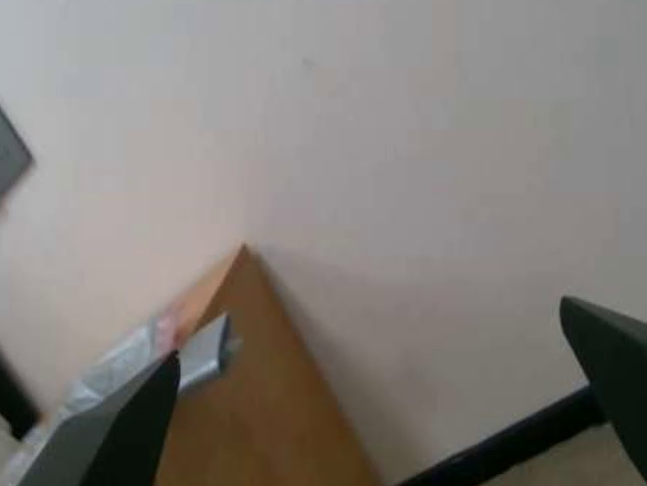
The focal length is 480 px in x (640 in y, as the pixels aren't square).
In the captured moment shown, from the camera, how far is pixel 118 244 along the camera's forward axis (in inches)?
27.83

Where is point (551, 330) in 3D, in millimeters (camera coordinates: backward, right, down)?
(-635, 312, 90)

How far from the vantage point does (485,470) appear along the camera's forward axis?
705 millimetres

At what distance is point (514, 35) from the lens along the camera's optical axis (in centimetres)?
53.6

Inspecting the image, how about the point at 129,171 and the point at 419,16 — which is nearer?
the point at 419,16

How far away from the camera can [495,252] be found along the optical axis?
614mm

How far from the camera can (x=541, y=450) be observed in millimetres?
679

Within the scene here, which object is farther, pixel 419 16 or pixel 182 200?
pixel 182 200

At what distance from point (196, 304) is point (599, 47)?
20.42 inches

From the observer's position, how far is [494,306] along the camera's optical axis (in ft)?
2.09

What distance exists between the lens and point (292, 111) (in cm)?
60.6

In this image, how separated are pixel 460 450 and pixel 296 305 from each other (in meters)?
0.30

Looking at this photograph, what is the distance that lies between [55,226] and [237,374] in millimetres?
376

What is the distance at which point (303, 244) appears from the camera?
65.7 centimetres

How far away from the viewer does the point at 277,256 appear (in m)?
0.67

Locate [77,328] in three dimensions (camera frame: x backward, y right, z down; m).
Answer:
(-0.763, -0.390, 0.103)

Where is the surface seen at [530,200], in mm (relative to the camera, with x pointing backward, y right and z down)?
(-587, 259, -40)

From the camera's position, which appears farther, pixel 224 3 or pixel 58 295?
pixel 58 295

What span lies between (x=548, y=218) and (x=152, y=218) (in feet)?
1.76

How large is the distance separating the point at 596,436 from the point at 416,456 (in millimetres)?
257

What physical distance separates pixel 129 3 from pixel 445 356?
542 mm
